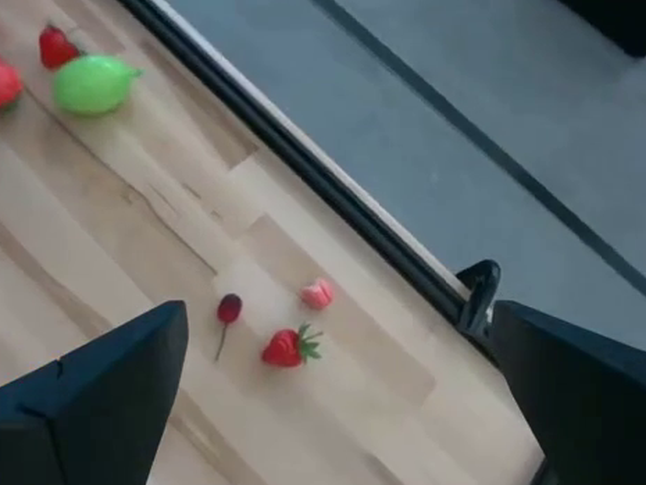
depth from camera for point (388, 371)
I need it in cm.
40.5 centimeters

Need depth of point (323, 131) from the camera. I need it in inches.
59.6 inches

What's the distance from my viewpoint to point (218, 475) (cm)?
34.0 centimeters

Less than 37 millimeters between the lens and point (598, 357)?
no

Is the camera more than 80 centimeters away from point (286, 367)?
no

